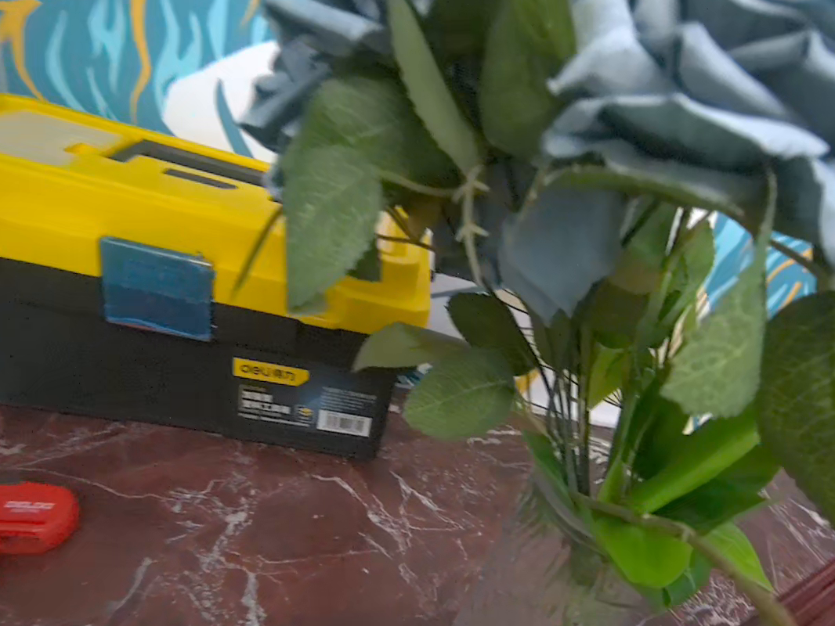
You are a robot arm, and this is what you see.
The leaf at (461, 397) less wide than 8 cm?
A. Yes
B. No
A
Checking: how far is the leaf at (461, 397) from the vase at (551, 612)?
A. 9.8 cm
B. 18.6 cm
A
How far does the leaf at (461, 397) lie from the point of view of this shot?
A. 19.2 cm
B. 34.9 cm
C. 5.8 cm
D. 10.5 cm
A
